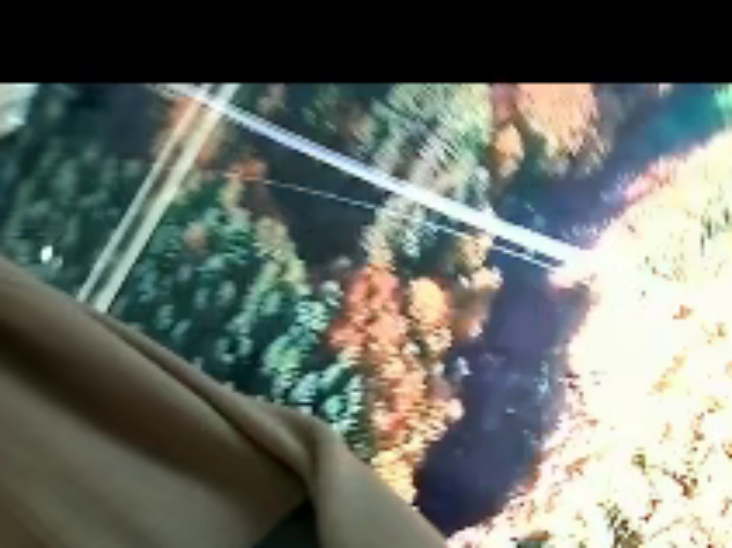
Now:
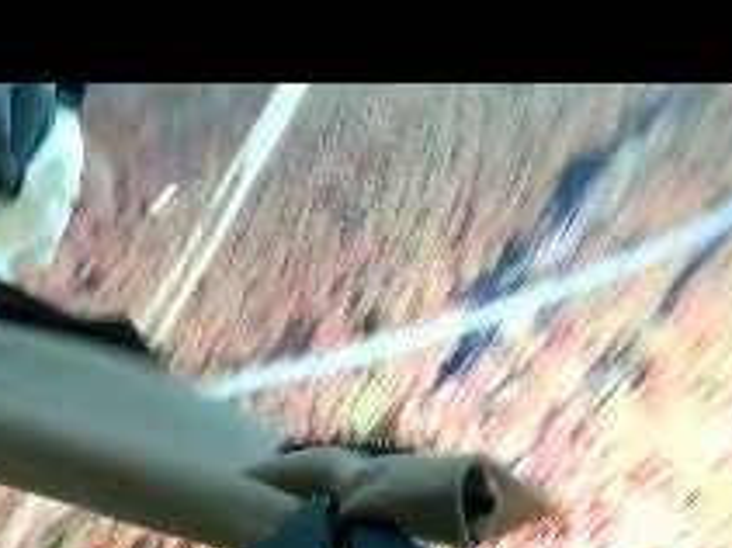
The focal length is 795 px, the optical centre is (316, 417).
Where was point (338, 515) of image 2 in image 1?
on the gripper
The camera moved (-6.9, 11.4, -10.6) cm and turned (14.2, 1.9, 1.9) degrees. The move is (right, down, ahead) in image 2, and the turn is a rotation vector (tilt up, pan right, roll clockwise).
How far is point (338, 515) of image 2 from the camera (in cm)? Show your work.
In image 1: it moves with the camera, so can't triangulate
Depth by eye ≈ 15.1 cm
